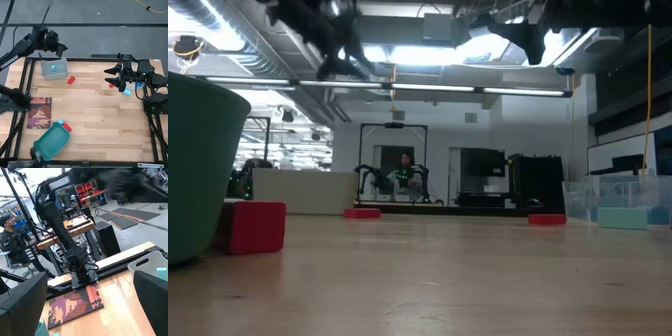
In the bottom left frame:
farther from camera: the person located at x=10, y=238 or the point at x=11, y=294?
person located at x=10, y=238
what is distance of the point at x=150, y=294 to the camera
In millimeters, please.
87
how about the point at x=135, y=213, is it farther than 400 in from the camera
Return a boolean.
False
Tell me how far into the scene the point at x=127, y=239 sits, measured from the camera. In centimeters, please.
311.9
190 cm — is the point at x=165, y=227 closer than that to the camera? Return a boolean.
False
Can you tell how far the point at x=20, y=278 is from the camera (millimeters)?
661
